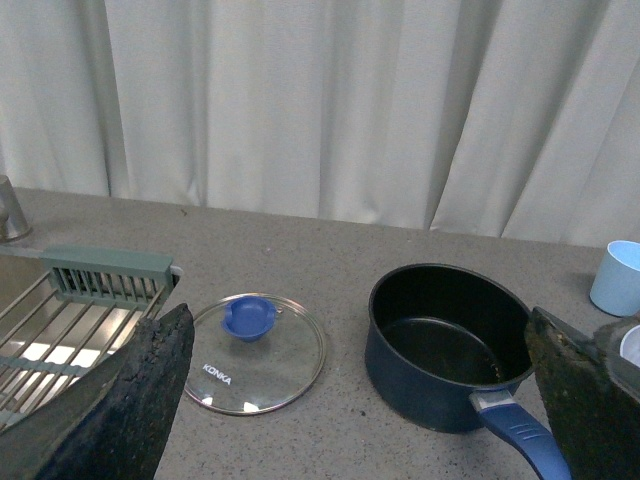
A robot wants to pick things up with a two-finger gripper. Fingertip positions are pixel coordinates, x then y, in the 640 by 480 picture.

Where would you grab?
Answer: [[212, 339], [285, 332]]

